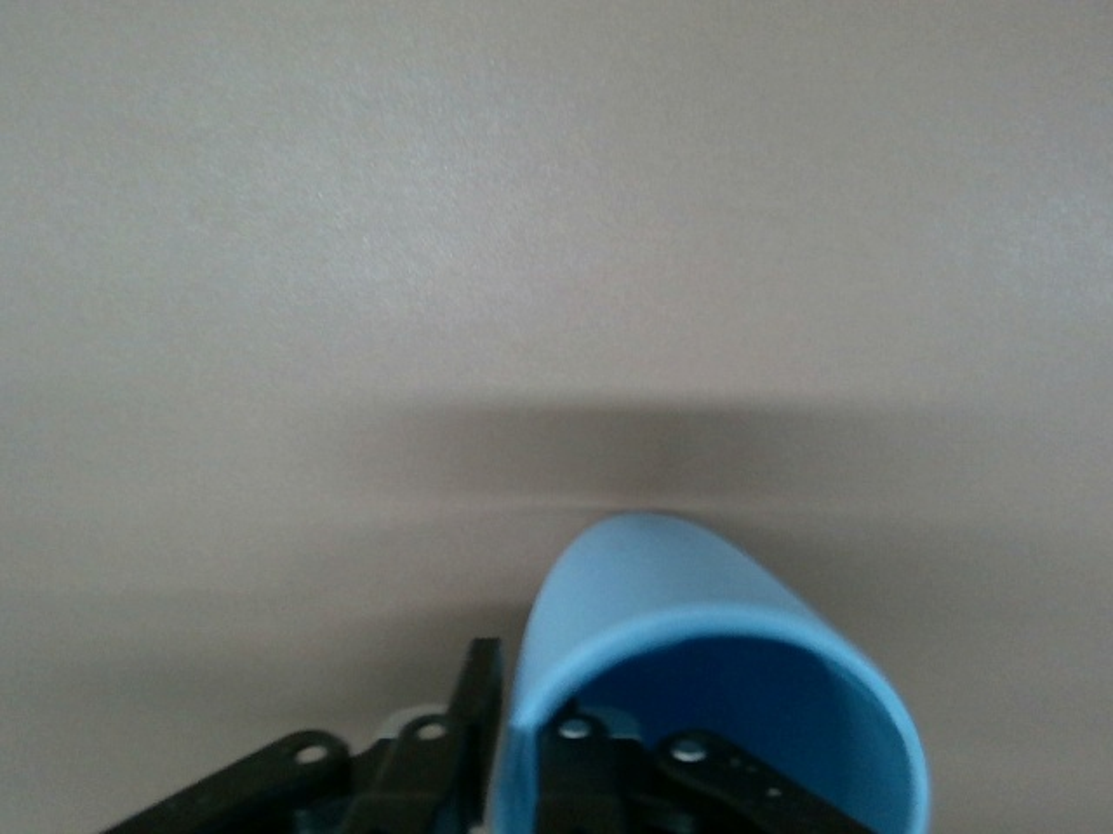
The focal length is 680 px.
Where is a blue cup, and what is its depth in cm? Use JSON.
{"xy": [658, 624], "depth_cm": 13.7}
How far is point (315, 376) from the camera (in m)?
0.20
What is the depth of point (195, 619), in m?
0.22
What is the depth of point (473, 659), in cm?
15.0
